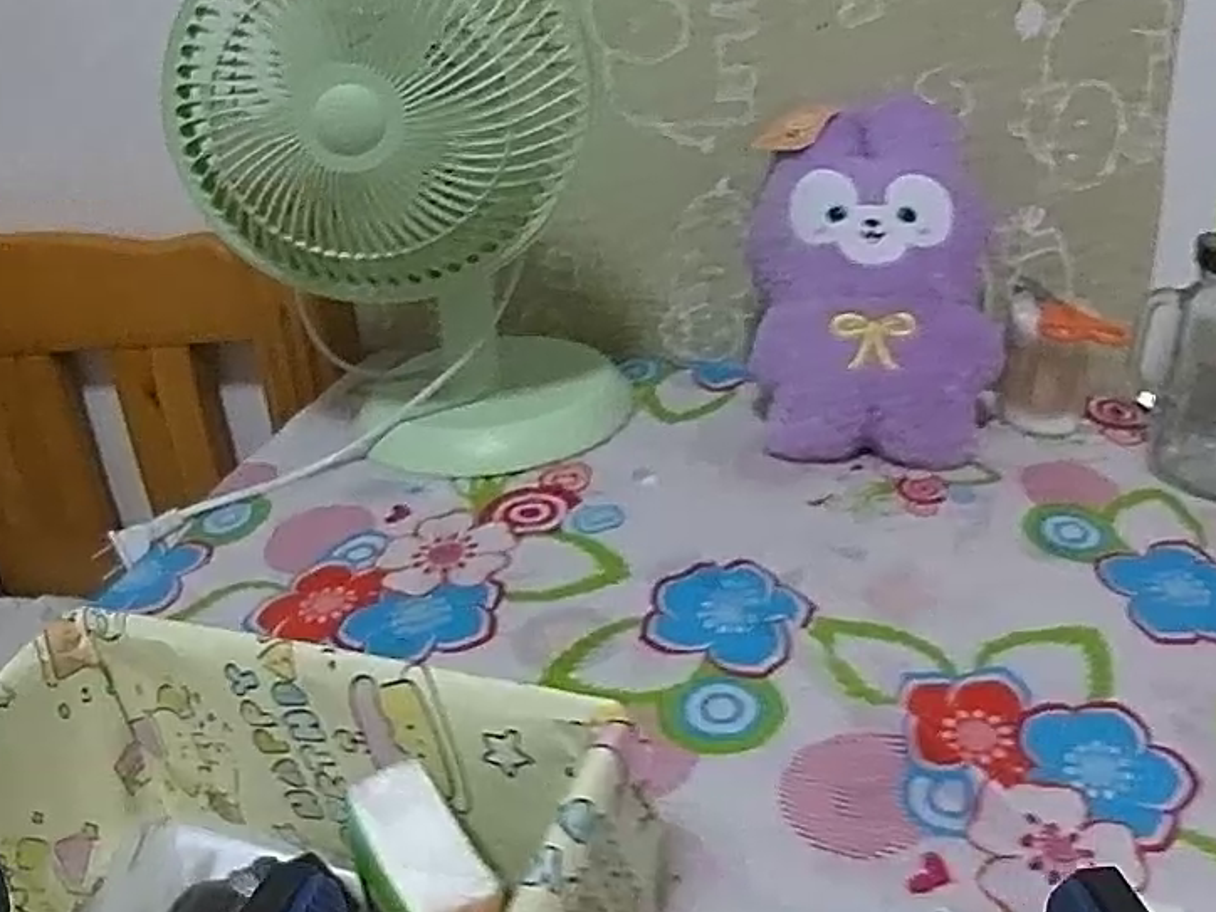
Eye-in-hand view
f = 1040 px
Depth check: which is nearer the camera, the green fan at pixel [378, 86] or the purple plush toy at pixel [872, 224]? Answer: the green fan
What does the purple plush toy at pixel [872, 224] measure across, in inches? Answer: 4.9 in
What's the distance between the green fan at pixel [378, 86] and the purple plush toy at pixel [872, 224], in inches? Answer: 10.8 in
